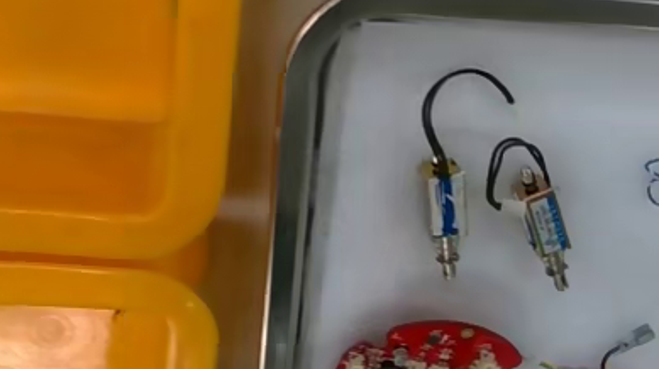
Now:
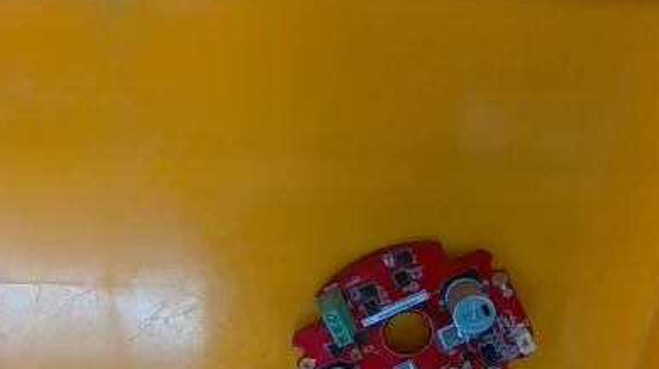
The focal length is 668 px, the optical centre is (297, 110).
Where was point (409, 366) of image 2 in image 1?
out of view
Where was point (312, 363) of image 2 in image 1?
out of view
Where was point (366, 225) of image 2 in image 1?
out of view
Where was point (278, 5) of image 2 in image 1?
out of view
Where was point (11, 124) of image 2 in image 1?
out of view
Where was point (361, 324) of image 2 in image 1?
out of view
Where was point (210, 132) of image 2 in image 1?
out of view
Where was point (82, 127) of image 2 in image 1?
out of view
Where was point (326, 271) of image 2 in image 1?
out of view
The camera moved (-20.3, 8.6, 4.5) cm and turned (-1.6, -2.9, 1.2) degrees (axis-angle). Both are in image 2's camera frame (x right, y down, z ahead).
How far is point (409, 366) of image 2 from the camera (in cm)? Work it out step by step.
In image 1: out of view, so can't triangulate
Depth by eye ≈ 26.7 cm
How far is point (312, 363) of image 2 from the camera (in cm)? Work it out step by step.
In image 1: out of view, so can't triangulate
Depth by eye ≈ 26.8 cm
